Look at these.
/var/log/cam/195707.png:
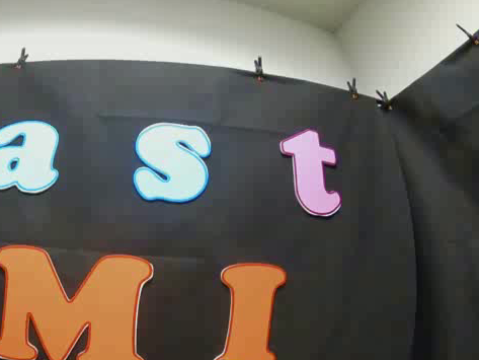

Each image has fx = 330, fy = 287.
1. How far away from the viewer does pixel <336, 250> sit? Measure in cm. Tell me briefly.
About 86.0 centimetres.
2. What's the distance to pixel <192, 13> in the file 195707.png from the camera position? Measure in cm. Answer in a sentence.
The depth is 196.9 centimetres.
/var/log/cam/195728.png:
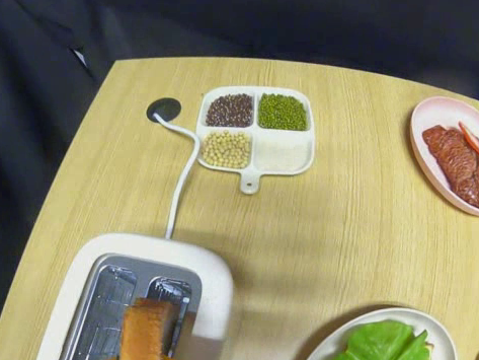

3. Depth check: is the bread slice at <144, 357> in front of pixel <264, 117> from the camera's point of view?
Yes.
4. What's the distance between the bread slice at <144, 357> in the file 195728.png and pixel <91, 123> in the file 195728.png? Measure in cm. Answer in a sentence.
My estimate is 51.0 centimetres.
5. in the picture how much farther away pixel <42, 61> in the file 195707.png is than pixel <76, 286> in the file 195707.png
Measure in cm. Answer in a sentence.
I'd say 29.3 centimetres.
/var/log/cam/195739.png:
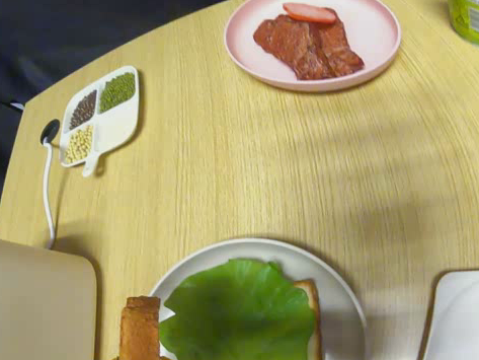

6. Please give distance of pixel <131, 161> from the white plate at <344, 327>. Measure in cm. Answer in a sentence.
I'd say 32.1 centimetres.
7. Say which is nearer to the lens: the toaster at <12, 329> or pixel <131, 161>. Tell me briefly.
Going with the toaster at <12, 329>.
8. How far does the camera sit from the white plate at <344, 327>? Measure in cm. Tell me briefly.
Around 21.8 centimetres.
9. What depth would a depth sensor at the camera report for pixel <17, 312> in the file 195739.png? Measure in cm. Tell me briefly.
21.9 centimetres from the camera.
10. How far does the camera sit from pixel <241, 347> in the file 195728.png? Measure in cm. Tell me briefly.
Roughly 31.6 centimetres.
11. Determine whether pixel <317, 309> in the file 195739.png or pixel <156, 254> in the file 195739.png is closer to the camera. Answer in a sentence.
Pretty sure it's pixel <317, 309> in the file 195739.png.
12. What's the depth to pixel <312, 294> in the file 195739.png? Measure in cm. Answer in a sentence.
The camera is 23.1 centimetres from pixel <312, 294> in the file 195739.png.
